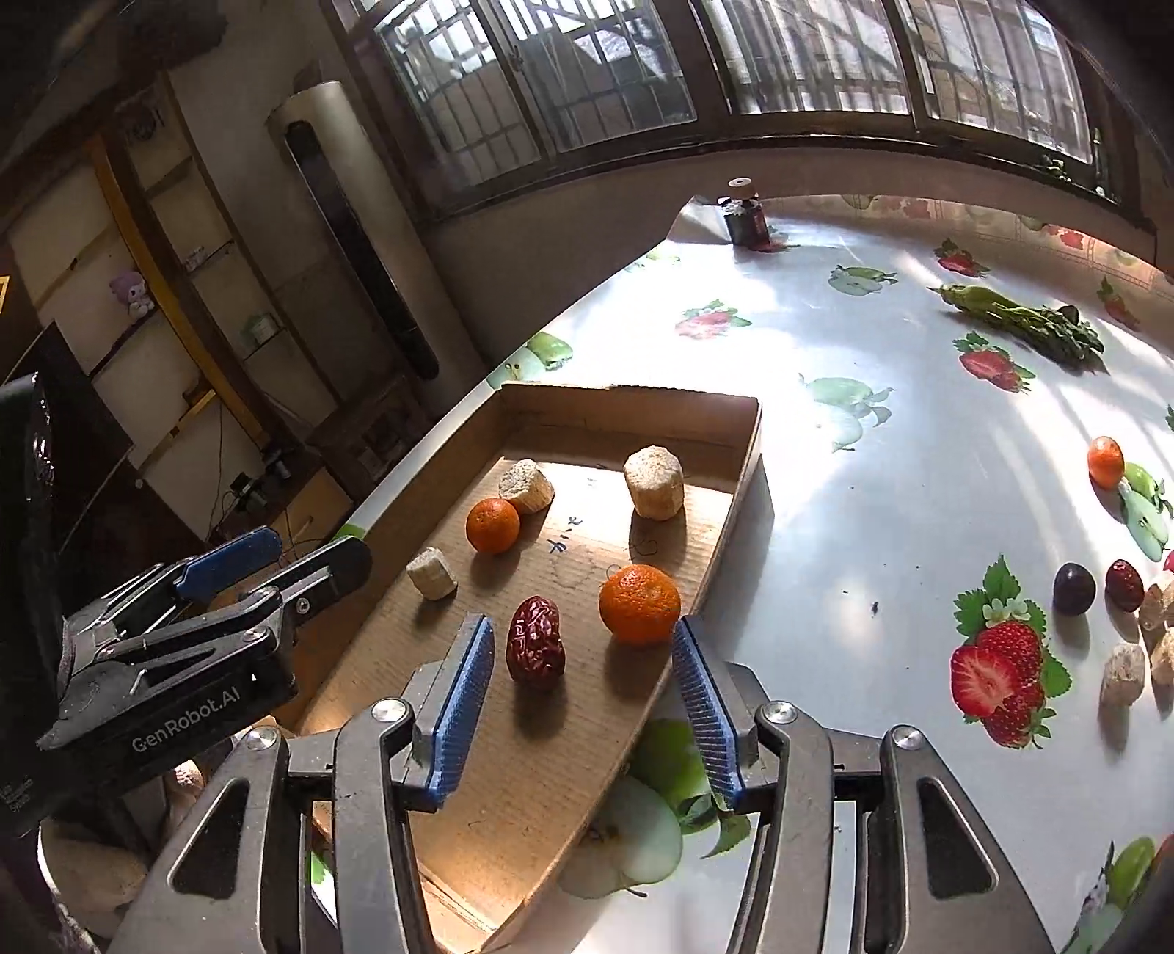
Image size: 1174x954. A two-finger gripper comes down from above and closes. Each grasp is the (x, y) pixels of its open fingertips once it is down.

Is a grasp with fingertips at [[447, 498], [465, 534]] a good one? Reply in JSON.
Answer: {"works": false, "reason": "misses"}

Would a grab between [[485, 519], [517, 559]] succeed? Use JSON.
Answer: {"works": true}

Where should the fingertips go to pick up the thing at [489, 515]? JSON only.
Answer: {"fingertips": [[468, 547], [534, 529]]}

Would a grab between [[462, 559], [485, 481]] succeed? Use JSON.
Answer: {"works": false, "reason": "finger_hits_object"}

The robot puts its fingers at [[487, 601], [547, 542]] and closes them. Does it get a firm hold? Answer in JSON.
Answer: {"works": false, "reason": "misses"}

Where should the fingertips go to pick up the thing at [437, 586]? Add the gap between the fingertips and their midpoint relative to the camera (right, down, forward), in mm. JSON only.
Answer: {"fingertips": [[411, 607], [465, 554]], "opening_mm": 48, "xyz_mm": [-87, 45, 265]}

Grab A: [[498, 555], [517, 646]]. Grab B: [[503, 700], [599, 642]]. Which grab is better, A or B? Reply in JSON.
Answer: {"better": "B", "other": "finger_hits_object"}

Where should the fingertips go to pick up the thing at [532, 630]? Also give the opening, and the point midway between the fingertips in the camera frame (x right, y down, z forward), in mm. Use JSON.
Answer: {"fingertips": [[504, 658], [595, 645]], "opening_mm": 47, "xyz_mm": [-15, 70, 208]}

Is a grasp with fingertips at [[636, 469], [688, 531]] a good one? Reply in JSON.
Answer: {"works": true}

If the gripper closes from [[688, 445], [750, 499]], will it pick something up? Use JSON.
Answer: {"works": false, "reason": "misses"}

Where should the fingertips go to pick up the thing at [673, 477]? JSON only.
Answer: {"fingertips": [[615, 510], [704, 484]]}

